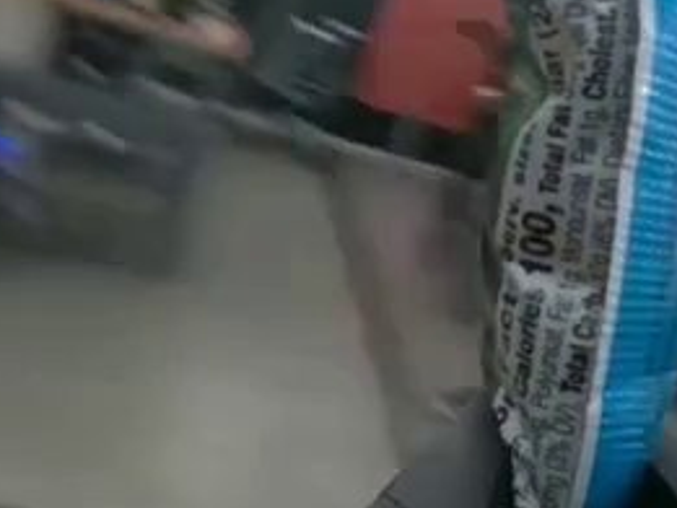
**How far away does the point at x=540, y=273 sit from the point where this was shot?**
0.07 m

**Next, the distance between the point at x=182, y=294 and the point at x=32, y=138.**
0.69 m

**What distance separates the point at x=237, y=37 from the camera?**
2.91 m

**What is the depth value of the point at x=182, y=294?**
2.99 m

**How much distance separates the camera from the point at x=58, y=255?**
3.02 m

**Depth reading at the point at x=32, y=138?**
2.89 m

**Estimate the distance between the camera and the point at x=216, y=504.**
2.02 m

